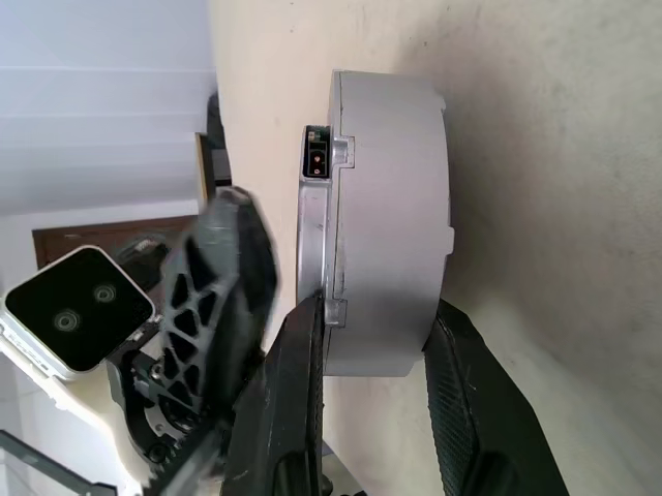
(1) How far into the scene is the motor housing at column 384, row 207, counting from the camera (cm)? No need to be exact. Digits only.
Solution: 8
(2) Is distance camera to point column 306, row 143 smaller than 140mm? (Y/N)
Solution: Y.
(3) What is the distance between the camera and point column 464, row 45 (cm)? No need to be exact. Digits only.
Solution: 12
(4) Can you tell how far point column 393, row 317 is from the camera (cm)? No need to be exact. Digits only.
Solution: 8
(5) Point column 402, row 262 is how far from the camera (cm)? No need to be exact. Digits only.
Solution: 8
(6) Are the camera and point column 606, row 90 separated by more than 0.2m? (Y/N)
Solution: N.
